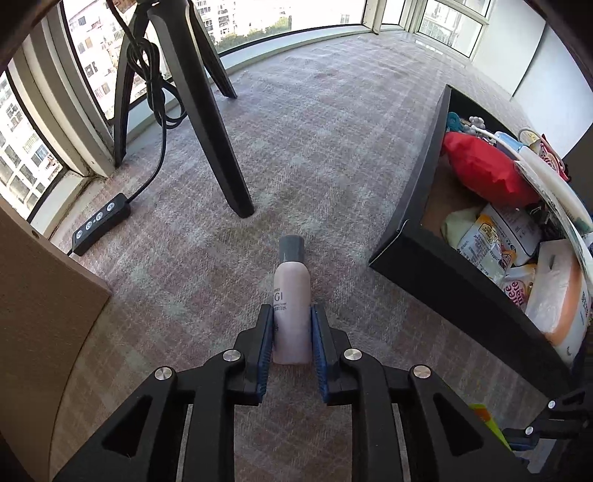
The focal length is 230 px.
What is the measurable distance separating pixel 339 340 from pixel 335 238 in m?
0.074

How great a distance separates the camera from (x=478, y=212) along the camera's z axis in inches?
5.91

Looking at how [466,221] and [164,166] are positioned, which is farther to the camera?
[164,166]

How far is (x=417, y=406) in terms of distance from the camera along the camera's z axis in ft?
0.158

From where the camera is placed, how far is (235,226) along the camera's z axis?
0.484 feet

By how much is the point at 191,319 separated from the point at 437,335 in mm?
158

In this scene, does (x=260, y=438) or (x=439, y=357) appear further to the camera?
(x=439, y=357)

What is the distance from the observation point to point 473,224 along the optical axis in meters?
0.138

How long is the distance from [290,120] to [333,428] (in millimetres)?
250

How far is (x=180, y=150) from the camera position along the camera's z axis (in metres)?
0.177

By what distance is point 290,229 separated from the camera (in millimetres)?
148

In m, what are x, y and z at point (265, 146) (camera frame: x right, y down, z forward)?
(-0.024, -0.090, 0.179)

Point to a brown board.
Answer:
(37,297)

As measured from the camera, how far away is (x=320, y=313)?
0.106 meters

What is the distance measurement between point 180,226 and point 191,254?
0.083ft

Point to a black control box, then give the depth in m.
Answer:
(100, 223), 0.133 m

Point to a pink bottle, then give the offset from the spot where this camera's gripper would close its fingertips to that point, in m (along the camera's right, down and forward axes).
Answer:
(292,304), offset (0.000, -0.009, -0.020)

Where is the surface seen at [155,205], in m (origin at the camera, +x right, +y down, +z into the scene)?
(-0.108, -0.036, 0.153)

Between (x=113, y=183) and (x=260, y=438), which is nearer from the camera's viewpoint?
(x=260, y=438)

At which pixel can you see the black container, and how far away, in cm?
(419, 178), 11.5 cm

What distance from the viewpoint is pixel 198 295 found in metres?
0.129
